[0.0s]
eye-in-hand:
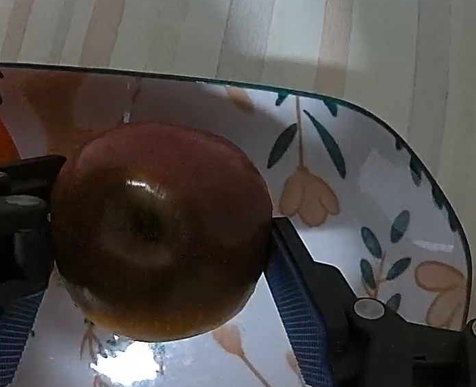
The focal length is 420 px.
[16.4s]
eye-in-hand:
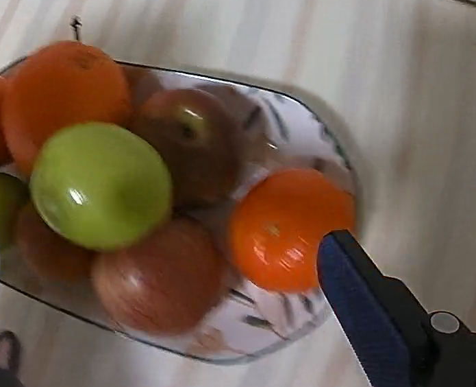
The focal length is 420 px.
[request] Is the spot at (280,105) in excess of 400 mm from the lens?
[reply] nope
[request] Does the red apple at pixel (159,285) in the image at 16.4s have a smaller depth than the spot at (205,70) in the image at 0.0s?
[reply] nope
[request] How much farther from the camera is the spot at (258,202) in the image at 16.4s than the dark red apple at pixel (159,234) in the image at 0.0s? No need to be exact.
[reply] 112 mm
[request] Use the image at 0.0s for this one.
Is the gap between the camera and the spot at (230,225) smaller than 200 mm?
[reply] yep
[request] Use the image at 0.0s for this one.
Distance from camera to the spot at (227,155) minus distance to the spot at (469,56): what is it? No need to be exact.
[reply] -42 mm
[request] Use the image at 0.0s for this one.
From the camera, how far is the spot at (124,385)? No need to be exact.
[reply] 158 mm
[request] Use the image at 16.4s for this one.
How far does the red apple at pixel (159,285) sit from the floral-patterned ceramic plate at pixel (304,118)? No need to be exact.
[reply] 122 mm
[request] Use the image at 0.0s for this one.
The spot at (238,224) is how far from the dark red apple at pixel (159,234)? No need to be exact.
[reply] 19 mm
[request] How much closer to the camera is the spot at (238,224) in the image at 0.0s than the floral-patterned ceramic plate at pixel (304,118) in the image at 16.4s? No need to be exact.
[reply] 139 mm
